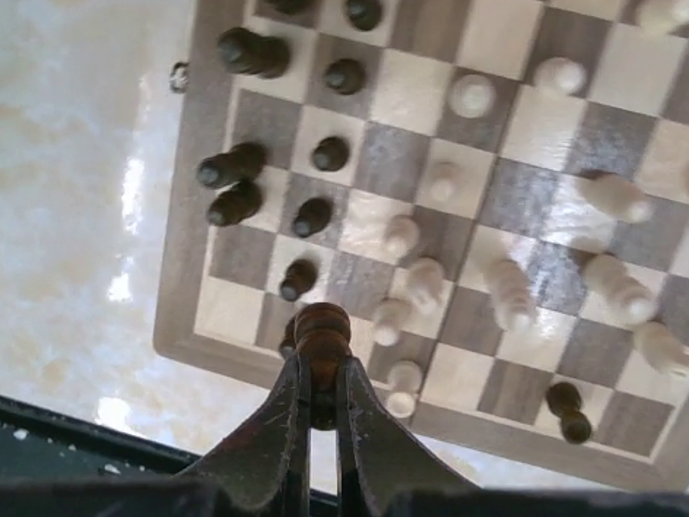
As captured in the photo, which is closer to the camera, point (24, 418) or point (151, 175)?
point (151, 175)

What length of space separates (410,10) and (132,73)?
14.4cm

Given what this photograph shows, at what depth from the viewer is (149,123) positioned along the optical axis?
0.975 ft

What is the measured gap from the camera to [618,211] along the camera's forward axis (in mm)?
217

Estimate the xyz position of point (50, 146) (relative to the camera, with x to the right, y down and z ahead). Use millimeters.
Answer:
(-158, -60, 308)

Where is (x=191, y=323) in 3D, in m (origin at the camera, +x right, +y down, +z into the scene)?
(-0.080, 0.034, 0.298)

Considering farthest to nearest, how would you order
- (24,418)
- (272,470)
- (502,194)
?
(24,418)
(502,194)
(272,470)

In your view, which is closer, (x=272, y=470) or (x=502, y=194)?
(x=272, y=470)

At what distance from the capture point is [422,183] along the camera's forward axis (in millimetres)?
259

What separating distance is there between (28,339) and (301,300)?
0.608 feet

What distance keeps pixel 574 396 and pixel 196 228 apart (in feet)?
0.656

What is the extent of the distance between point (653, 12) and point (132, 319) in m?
0.294

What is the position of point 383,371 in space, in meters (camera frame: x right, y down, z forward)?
(0.019, 0.057, 0.287)

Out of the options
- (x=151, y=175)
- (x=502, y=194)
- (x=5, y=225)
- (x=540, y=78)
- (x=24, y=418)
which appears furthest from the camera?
(x=24, y=418)

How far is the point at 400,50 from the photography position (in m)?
0.246

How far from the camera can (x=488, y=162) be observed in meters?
0.252

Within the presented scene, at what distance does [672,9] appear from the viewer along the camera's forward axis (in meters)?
0.206

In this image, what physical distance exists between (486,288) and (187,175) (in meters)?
0.151

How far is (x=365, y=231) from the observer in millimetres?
269

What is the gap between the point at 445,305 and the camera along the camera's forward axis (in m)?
0.273

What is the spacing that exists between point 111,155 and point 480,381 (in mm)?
225

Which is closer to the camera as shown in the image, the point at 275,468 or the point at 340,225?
the point at 275,468

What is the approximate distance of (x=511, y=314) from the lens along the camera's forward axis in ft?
0.717
